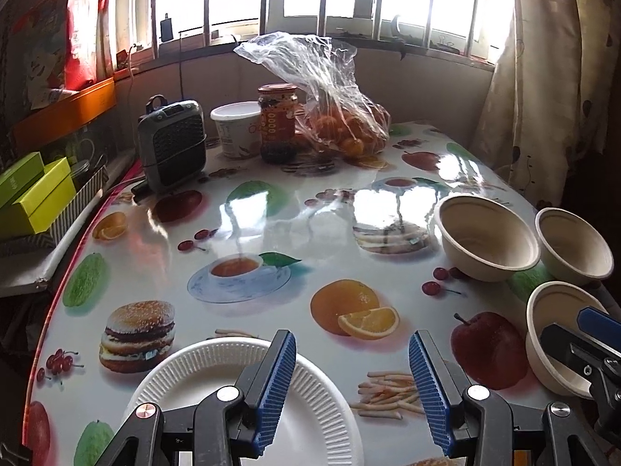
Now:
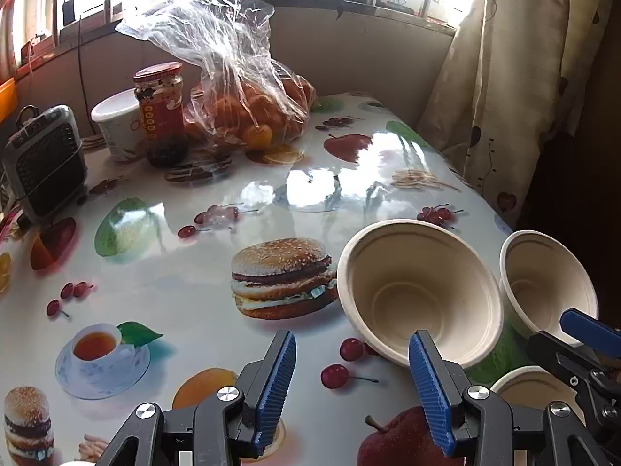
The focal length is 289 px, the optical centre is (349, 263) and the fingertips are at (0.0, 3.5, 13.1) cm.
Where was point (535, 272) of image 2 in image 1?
[564, 240]
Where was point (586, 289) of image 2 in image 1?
[604, 249]
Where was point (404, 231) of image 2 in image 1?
[470, 202]
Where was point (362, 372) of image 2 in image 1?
[450, 287]
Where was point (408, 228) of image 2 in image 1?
[472, 200]
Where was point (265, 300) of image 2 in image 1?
[378, 243]
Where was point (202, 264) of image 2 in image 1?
[325, 223]
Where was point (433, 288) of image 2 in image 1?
[492, 243]
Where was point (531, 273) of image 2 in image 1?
[562, 240]
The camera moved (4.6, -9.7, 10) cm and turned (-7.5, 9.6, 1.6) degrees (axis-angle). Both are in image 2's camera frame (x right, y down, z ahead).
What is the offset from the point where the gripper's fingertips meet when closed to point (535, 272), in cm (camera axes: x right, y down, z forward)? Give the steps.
In image 1: (564, 240)
Lens distortion: too large to triangulate
Estimated depth: about 27.1 cm
Right of the camera: about 20.5 cm
Down from the camera: about 1.0 cm
From the fingertips = (right, down, depth) - fingertips = (20.5, 1.0, 27.1) - (0.0, 3.5, 13.1) = (20.5, -2.5, 14.0) cm
Between the fingers? no
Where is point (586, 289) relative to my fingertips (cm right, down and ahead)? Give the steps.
In image 1: (604, 249)
Lens distortion: too large to triangulate
Estimated depth: about 22.9 cm
Right of the camera: about 25.0 cm
Down from the camera: about 2.7 cm
From the fingertips = (right, down, depth) - fingertips = (25.0, 2.7, 22.9) - (0.0, 3.5, 13.1) = (25.0, -0.8, 9.8) cm
Between the fingers? no
